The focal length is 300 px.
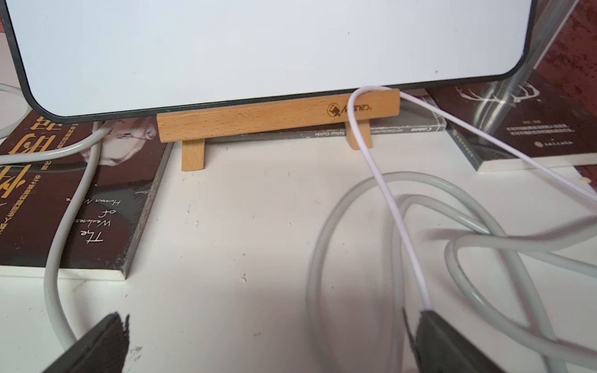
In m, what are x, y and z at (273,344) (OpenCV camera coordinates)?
(-0.015, 0.083, 0.180)

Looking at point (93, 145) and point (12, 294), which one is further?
point (93, 145)

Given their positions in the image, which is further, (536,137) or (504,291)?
(536,137)

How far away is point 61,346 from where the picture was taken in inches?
6.50

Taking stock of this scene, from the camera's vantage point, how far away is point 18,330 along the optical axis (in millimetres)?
167

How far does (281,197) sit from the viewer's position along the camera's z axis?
0.25 meters

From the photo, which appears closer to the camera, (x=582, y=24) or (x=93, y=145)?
(x=93, y=145)

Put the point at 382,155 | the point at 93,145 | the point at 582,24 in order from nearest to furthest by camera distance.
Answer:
1. the point at 93,145
2. the point at 382,155
3. the point at 582,24

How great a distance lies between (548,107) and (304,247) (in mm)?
299

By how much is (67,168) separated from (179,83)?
11.4cm

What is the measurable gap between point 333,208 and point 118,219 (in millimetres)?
158

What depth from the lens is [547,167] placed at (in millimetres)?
276

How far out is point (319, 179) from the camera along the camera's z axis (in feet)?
0.86

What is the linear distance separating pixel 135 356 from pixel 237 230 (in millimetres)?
92

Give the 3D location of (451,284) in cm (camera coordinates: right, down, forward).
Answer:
(9.7, 5.8, 21.3)

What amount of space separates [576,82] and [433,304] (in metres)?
0.35

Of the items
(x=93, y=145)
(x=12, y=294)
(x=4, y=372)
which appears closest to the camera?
(x=4, y=372)

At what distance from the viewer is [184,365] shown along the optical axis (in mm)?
168

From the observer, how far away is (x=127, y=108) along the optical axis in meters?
0.21

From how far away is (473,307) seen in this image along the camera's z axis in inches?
8.06

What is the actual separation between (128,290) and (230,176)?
0.356 ft

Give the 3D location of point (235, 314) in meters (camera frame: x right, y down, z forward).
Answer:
(-0.039, 0.072, 0.187)

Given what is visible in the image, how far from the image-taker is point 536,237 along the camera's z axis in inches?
9.68
